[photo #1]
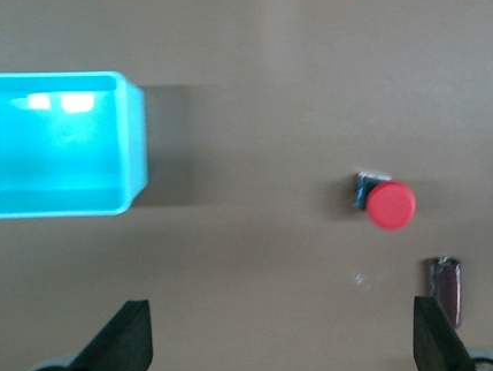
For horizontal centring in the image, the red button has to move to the left.
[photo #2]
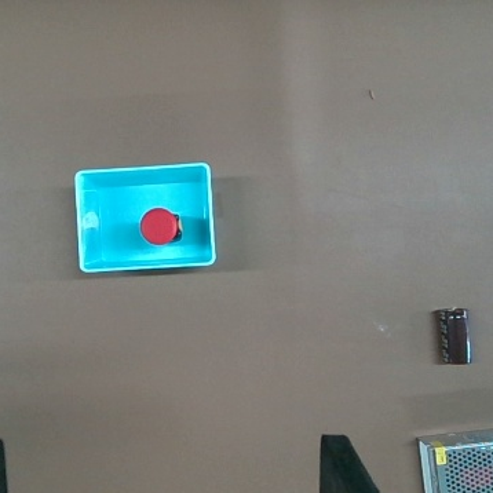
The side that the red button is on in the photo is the left.
